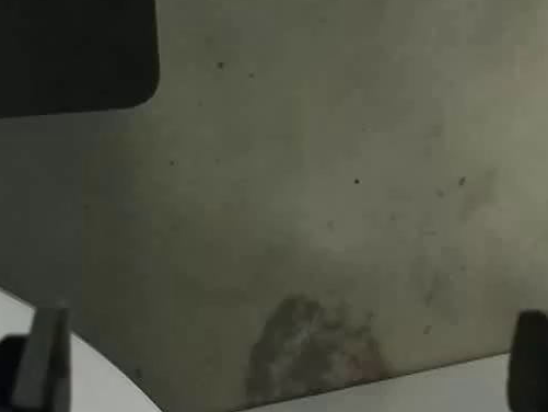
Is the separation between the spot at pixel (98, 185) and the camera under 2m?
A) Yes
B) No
A

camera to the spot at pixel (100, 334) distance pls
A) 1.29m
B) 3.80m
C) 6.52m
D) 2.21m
A

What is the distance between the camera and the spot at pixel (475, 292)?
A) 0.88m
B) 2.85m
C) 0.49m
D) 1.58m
D

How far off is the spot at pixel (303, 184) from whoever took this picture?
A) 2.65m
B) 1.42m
B

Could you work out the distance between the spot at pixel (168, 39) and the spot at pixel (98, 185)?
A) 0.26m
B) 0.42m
A

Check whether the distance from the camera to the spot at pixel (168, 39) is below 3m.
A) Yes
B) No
A

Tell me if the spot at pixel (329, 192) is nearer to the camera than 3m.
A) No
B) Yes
B

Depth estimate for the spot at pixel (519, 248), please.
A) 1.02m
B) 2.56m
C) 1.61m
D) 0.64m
C

